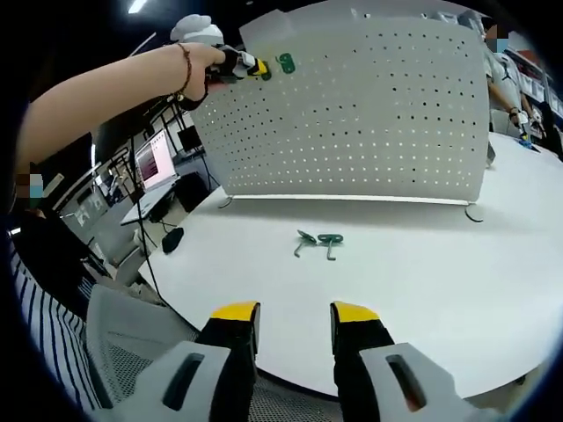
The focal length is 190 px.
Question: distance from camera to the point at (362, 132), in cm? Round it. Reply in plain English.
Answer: From the viewpoint of this photo, the point at (362, 132) is 30cm away.

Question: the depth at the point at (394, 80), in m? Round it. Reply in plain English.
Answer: In this image, the depth of the point at (394, 80) is roughly 0.21m.

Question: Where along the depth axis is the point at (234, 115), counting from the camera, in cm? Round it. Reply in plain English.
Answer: The camera sees the point at (234, 115) at a depth of 39cm.

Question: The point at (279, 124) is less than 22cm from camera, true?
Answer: no

